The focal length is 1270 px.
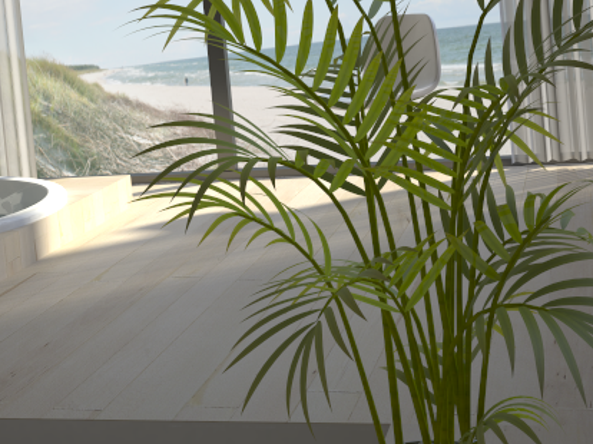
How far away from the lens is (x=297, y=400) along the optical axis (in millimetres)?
2671

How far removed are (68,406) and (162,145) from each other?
1.36m

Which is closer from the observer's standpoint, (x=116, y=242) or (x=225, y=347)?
(x=225, y=347)

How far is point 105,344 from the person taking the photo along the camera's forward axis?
10.4ft

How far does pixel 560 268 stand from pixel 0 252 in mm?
1684

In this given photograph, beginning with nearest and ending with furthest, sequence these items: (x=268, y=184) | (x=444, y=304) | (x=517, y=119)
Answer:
(x=444, y=304) < (x=517, y=119) < (x=268, y=184)

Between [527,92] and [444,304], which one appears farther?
[444,304]

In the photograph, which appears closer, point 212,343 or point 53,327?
point 212,343

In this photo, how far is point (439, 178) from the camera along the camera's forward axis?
17.1 ft

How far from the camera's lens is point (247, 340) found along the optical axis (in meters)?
3.13

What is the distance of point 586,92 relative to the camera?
5133mm

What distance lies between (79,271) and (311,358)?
4.26ft

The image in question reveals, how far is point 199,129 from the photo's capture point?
15725 mm

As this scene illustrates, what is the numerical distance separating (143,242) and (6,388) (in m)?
1.54

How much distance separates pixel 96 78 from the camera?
15319mm

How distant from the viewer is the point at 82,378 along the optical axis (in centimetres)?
291

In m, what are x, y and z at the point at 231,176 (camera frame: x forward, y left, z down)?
(5.59, 0.29, -0.20)

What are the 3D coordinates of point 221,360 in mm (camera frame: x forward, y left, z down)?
(2980, 175, 314)

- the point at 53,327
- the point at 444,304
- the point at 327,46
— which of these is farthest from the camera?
the point at 53,327

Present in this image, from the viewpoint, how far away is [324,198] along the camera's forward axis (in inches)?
195

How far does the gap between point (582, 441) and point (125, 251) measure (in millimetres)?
2207

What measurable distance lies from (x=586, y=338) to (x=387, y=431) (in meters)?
1.05

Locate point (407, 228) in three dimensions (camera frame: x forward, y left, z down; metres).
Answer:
(4.28, -0.36, 0.02)
